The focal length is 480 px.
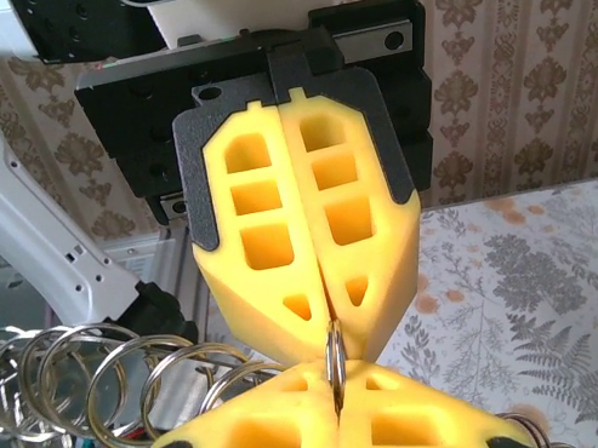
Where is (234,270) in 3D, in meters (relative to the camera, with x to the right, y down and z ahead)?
(-0.013, 0.010, 0.101)

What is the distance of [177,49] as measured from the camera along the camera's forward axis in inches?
5.40

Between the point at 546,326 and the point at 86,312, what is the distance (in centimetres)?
47.9

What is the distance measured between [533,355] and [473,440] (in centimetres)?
51.1

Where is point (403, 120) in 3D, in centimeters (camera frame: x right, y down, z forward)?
(3.5, -3.5, 15.7)

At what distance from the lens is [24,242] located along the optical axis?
394mm

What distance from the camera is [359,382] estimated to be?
81 millimetres

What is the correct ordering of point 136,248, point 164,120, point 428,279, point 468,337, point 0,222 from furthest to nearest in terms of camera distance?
1. point 136,248
2. point 428,279
3. point 468,337
4. point 0,222
5. point 164,120

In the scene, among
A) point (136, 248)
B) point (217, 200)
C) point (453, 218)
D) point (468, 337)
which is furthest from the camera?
point (136, 248)

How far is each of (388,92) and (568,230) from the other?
61.0 cm

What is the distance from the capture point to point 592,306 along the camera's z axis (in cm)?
53.8

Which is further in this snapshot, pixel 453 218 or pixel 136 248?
pixel 136 248

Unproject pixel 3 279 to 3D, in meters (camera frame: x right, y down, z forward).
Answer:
(-0.454, 0.084, 0.759)

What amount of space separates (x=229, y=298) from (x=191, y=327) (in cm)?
43.1

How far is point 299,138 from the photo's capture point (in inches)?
4.41

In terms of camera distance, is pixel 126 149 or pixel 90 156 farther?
pixel 90 156

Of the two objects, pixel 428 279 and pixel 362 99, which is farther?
pixel 428 279

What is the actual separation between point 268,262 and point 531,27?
0.698 m

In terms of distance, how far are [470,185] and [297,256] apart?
2.511 feet

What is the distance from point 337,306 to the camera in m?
0.096

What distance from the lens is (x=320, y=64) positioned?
0.122 meters

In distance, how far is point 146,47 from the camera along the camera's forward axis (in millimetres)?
212

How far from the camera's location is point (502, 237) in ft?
2.148
